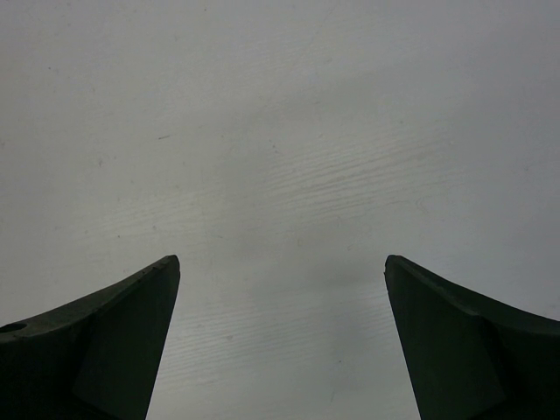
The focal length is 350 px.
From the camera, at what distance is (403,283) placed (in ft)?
0.419

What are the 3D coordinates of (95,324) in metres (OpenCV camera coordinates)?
(-0.047, 0.027, 0.083)

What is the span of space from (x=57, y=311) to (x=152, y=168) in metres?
0.215

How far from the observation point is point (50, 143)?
0.302 m

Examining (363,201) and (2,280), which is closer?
(363,201)

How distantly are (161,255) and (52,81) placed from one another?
0.611ft

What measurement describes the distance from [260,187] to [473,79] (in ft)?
0.582

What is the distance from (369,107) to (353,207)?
77 millimetres

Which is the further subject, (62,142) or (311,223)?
(62,142)

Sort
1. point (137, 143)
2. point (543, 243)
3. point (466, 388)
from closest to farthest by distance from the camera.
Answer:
point (466, 388), point (543, 243), point (137, 143)

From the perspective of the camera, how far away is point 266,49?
27.4 centimetres

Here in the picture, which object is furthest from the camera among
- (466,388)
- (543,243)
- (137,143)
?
(137,143)

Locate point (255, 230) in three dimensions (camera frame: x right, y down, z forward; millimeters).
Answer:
(-25, 12, 270)

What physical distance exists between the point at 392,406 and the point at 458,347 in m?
0.195

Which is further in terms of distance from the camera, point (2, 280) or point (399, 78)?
point (2, 280)

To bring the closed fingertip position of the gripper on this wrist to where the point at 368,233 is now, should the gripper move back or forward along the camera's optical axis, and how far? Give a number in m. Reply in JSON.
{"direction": "forward", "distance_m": 0.107}

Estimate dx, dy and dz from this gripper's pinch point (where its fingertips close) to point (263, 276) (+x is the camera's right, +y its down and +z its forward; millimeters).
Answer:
(-17, 30, 118)

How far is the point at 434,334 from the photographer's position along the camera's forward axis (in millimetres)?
102

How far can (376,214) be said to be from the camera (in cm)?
25.6

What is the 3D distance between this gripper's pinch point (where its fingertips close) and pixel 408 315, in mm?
55

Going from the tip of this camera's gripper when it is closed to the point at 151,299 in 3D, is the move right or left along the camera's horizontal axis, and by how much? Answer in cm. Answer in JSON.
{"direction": "left", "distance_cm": 4.5}

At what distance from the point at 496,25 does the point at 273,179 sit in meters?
0.199

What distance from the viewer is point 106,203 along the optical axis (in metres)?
0.291

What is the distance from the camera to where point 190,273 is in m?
0.277

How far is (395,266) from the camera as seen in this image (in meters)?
0.136

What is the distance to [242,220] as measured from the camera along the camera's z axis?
272 millimetres

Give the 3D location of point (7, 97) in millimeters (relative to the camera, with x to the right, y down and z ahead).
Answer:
(-254, -107, 309)
